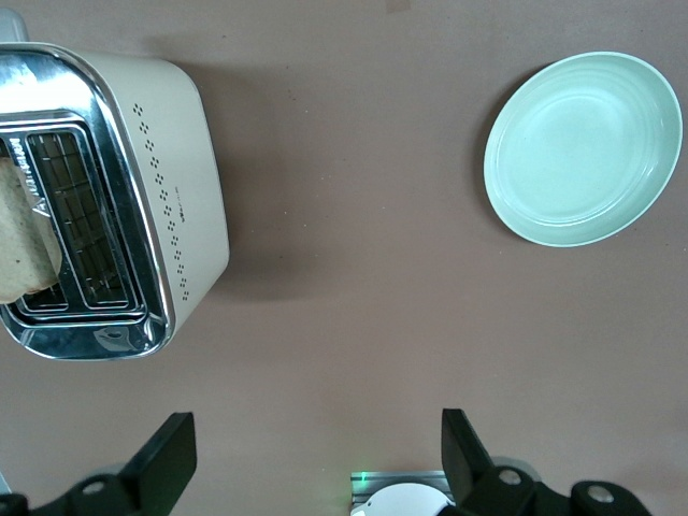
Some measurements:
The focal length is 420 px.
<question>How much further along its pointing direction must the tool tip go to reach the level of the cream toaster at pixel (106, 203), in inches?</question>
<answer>6.0 in</answer>
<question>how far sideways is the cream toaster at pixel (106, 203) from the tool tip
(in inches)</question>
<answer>6.7 in left</answer>
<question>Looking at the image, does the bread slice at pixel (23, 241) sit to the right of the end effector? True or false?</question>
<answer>false</answer>
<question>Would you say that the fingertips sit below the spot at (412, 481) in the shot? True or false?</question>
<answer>false</answer>
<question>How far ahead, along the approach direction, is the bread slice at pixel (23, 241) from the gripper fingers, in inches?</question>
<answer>6.4 in</answer>
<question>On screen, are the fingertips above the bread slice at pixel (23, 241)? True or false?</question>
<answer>false</answer>
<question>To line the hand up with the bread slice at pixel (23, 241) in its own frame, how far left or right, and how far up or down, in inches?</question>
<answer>9.5 in left and 2.5 in up</answer>
